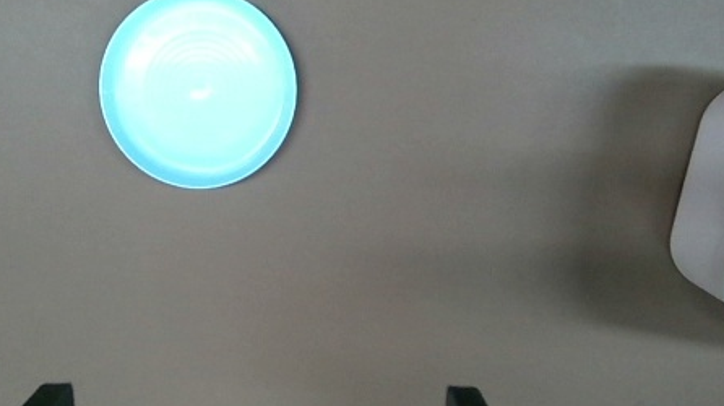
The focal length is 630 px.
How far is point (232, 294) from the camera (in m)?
0.629
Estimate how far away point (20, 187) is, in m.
0.623
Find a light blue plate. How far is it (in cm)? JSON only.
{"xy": [198, 78], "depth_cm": 59.3}
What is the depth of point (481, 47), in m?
0.587
